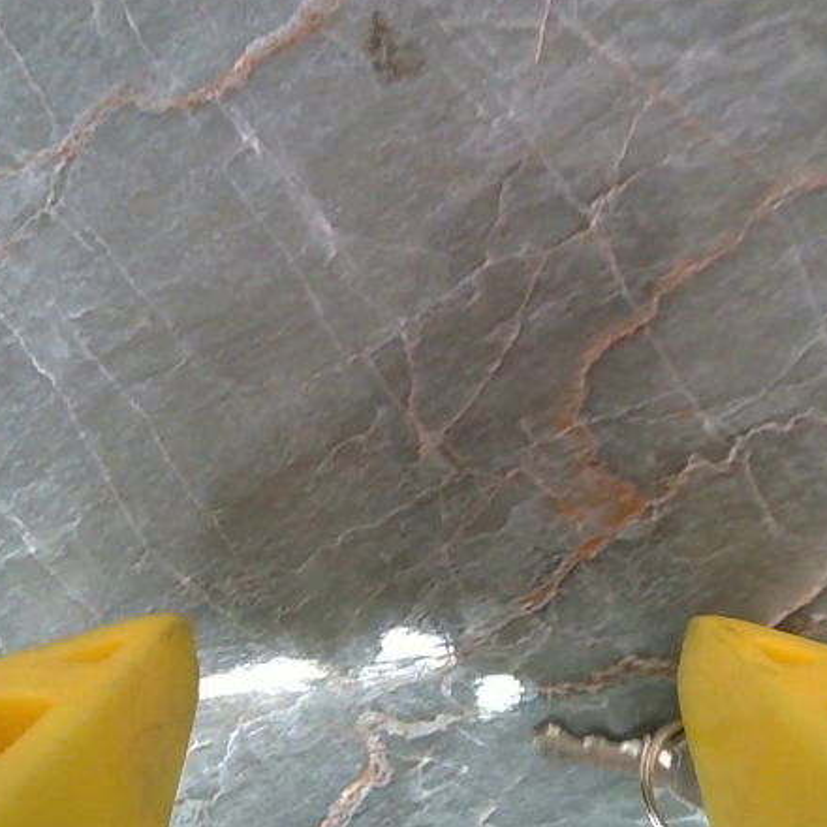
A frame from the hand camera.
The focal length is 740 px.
Input: Move the jaws to point at the key located at (589, 743): how far each way? Tell me briefly.
Output: To aim the arm at the key located at (589, 743), jog it 20mm right and 15mm down.
